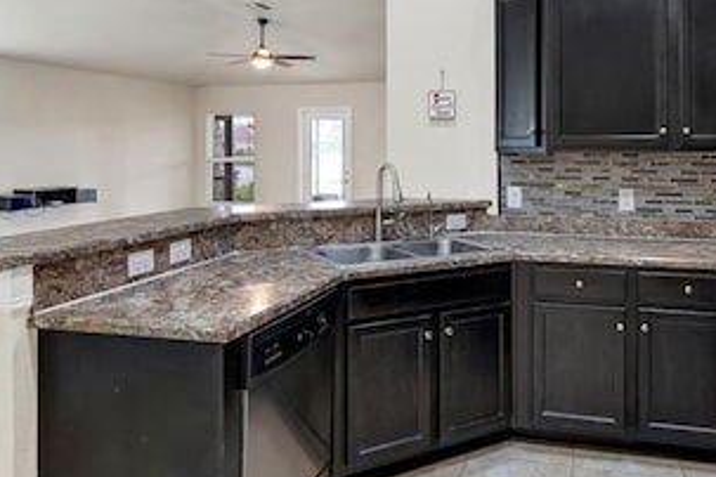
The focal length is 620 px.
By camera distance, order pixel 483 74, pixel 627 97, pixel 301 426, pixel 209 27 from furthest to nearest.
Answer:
1. pixel 209 27
2. pixel 483 74
3. pixel 627 97
4. pixel 301 426

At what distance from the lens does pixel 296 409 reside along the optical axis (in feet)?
7.53

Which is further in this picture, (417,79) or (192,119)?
(192,119)

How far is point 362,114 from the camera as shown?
9700 millimetres

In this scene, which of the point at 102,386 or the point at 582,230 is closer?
the point at 102,386

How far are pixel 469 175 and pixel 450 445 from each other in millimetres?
1467

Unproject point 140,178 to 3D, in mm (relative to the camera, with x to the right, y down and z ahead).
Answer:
(-3174, -998, 9889)

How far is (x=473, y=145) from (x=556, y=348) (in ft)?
4.20

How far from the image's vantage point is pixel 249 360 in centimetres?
194

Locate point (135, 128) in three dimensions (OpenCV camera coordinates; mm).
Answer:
(-3231, -1723, 9714)

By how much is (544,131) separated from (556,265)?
73 cm

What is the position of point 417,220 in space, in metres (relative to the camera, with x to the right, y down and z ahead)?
(0.34, -0.11, 3.35)

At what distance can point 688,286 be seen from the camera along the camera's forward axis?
257cm

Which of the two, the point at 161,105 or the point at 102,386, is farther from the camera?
the point at 161,105

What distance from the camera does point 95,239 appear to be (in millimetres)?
2197

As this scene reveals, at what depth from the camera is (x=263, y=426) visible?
208 centimetres

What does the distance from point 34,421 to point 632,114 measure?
8.74 ft

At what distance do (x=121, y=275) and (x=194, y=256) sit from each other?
16.4 inches

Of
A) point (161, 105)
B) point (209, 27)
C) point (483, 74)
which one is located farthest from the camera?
point (161, 105)

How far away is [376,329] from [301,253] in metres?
0.55

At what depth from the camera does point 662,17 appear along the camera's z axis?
8.99 feet

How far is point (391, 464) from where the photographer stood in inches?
111

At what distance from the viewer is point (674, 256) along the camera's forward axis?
8.71 feet
